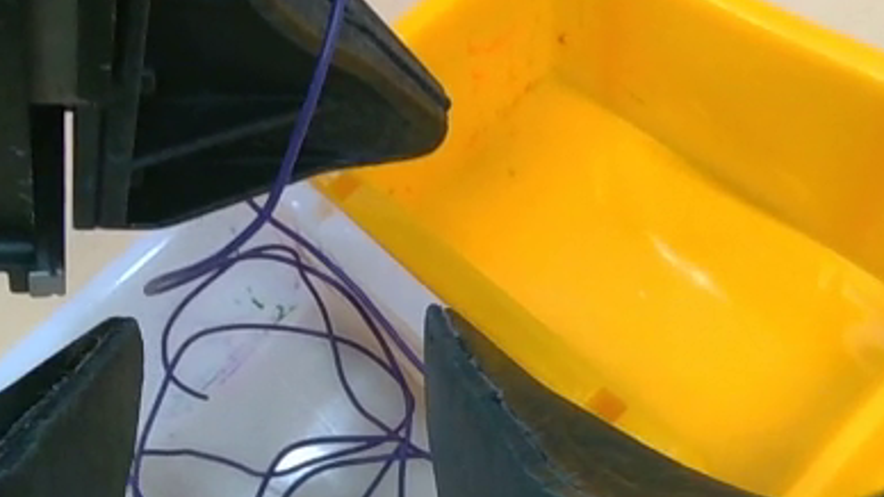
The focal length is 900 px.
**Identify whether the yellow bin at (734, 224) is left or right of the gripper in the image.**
right

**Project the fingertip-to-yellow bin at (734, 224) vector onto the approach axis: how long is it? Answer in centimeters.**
9.9

